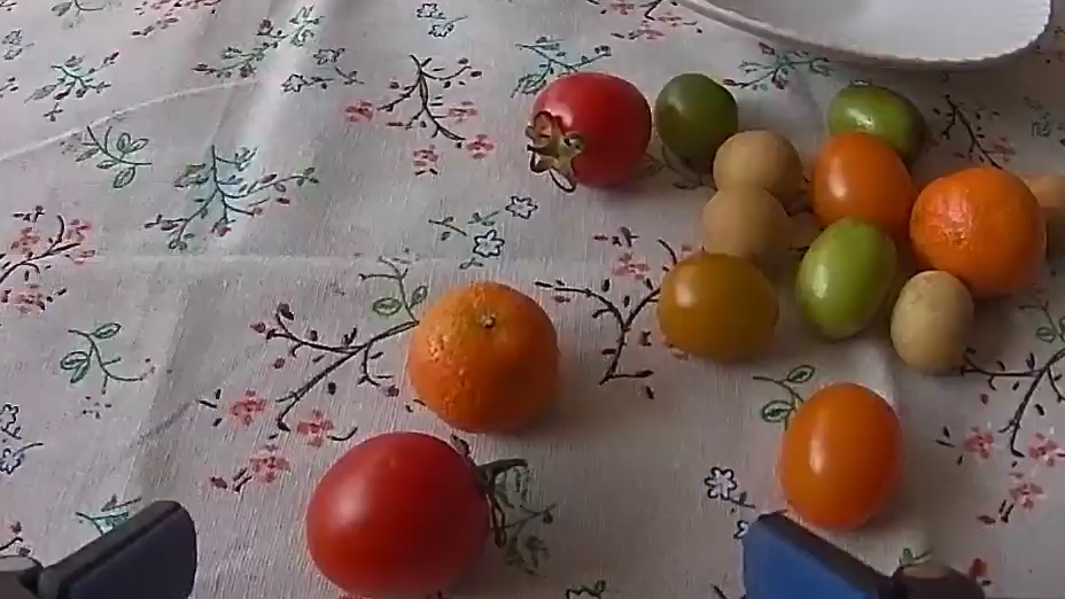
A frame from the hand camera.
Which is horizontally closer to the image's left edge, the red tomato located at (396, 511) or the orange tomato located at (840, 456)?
The red tomato.

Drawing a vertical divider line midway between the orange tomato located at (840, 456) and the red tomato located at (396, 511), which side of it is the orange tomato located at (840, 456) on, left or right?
Right.

